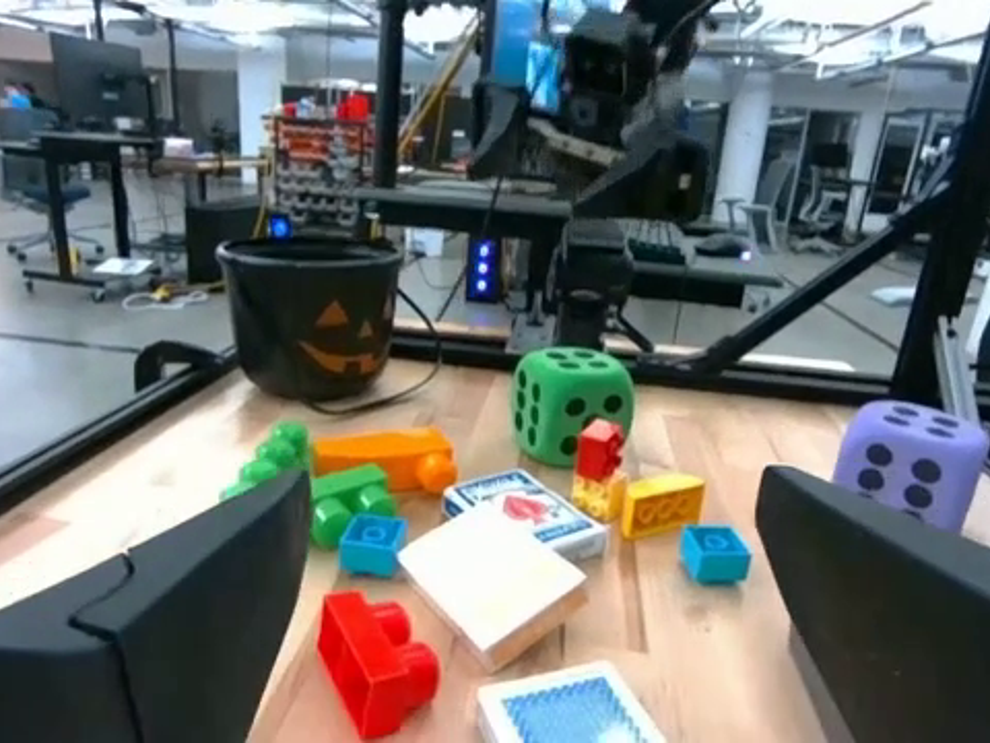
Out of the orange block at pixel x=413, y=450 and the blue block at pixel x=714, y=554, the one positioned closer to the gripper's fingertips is the blue block.
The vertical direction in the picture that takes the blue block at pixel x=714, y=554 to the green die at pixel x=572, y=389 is up.
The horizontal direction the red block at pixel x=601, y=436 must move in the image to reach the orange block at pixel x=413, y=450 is left.
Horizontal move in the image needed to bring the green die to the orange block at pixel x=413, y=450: left.
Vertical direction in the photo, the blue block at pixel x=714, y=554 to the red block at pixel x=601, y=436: up.
